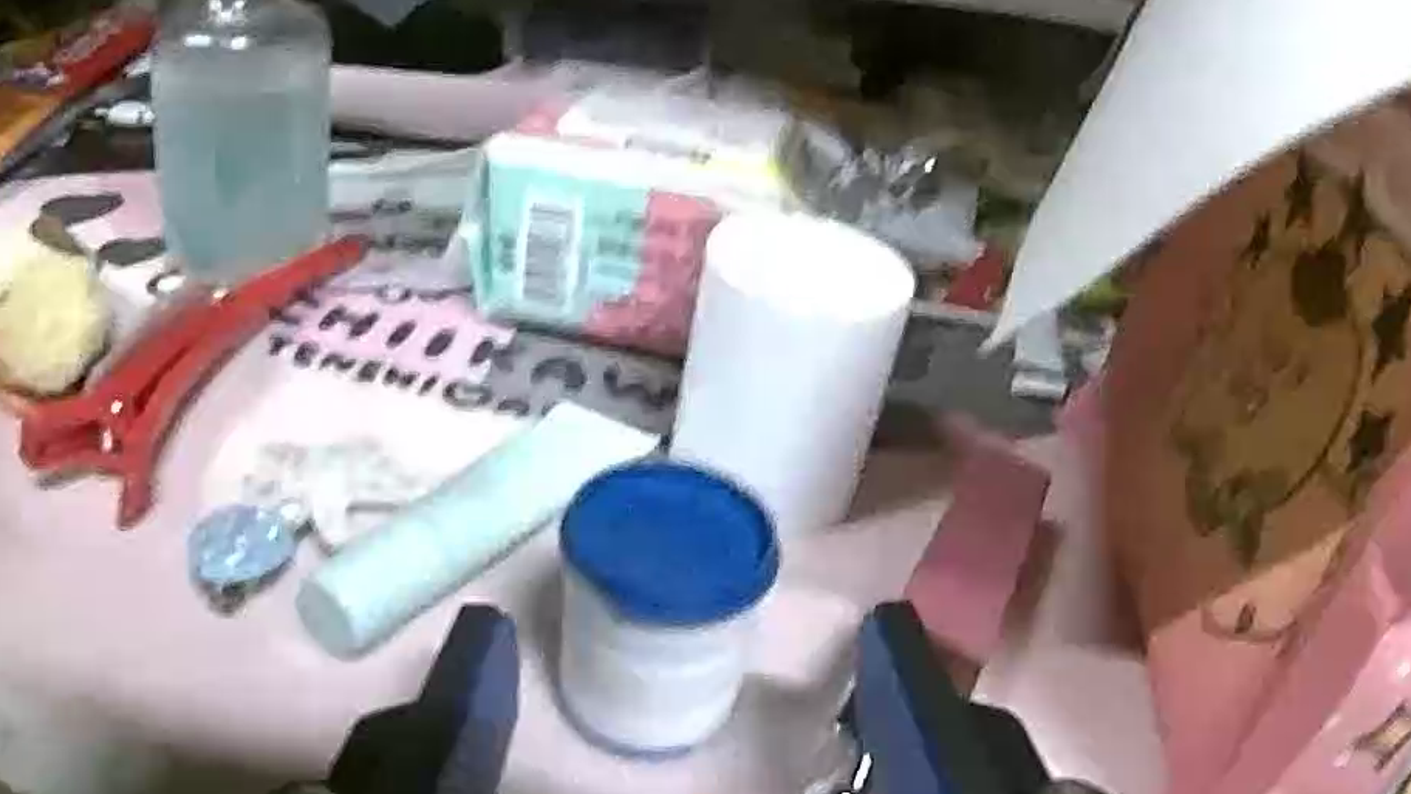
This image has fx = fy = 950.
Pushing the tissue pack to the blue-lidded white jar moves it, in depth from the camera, closer
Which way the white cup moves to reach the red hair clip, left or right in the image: left.
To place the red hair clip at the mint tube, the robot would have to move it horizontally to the right in the image.
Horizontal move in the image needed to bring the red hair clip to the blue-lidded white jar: right.
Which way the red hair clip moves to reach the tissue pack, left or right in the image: right.
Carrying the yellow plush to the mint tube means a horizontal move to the right in the frame.
